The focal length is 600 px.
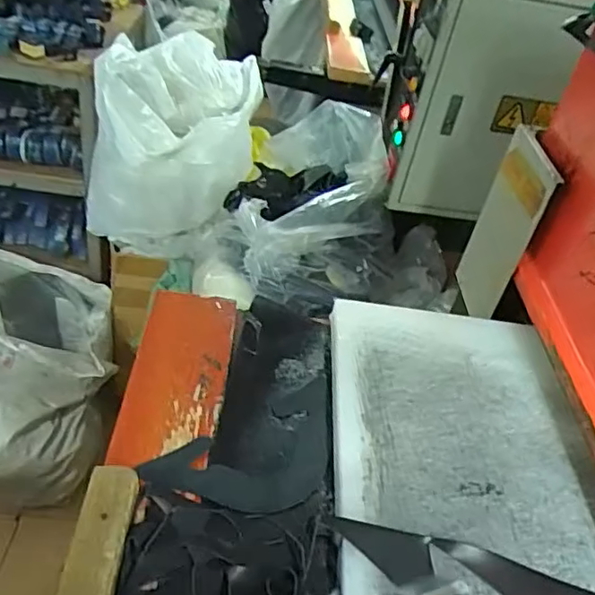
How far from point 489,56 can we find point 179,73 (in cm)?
66.7

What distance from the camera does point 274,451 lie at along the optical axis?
67.3cm

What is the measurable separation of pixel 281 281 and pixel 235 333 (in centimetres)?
46.9

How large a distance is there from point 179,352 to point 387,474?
27.5cm

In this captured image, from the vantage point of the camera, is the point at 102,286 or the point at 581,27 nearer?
the point at 581,27

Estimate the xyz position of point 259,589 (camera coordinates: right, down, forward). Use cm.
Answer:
(-3.4, 25.8, 53.2)

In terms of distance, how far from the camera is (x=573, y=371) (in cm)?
70.7

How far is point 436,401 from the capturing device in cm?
72.0

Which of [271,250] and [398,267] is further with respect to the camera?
[398,267]

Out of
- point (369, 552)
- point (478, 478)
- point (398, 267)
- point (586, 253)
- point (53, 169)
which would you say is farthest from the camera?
point (398, 267)

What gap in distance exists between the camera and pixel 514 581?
0.567 meters

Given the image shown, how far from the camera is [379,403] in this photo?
2.315 ft

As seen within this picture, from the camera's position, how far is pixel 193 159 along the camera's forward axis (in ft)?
4.136

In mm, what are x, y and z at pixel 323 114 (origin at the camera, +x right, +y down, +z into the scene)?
(57, -409, 1345)

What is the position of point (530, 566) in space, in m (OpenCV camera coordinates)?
(0.225, 0.261, 0.583)

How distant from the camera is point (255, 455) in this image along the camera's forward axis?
2.163 feet

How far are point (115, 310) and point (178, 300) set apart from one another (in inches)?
31.09

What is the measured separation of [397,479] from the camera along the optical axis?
2.071ft

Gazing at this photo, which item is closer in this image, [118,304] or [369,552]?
[369,552]

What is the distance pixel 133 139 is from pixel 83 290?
510mm

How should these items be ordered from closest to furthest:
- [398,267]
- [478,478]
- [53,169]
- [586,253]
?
[478,478] → [586,253] → [53,169] → [398,267]

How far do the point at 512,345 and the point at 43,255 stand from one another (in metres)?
1.207

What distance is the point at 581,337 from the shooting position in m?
0.715
